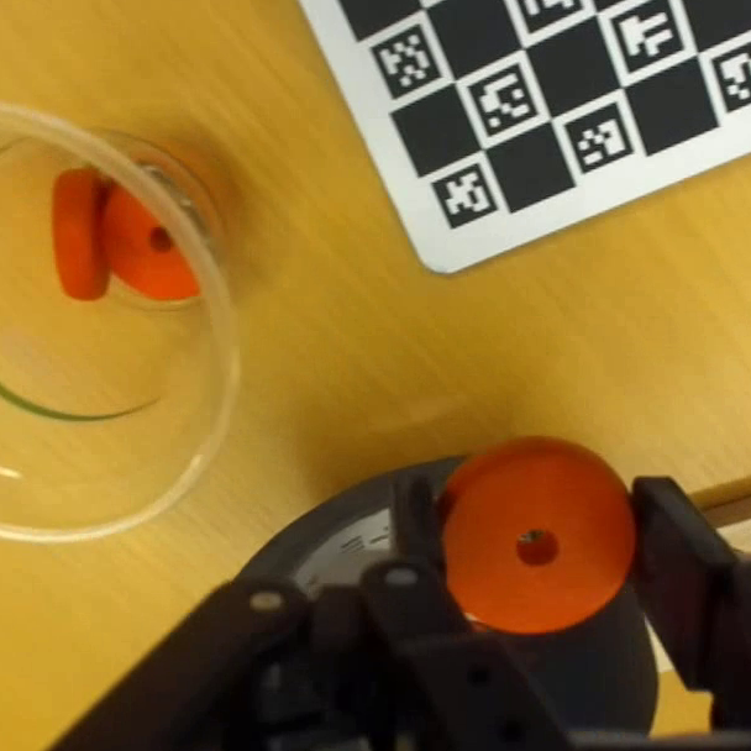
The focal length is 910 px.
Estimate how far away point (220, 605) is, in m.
0.118
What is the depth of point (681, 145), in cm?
24.7
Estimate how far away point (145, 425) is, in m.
0.315
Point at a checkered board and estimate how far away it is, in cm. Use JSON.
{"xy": [557, 82], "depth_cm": 24.4}
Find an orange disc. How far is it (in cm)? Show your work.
Position in the image: (535, 508)
Opposite edges: (527, 437), (549, 631)
Span in pixels = √((549 - 527)² + (631 - 437)²) = 195 px
Real span ≈ 3.6 cm
Distance from the camera = focal length · real span / span in pixels = 910 · 3.6 / 195 = 16.8 cm
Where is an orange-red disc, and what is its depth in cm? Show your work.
Position in the image: (146, 258)
Opposite edges: (103, 209), (179, 300)
Span in pixels = √((179 - 103)² + (300 - 209)²) = 119 px
Real span ≈ 3.3 cm
Distance from the camera = focal length · real span / span in pixels = 910 · 3.3 / 119 = 25.2 cm
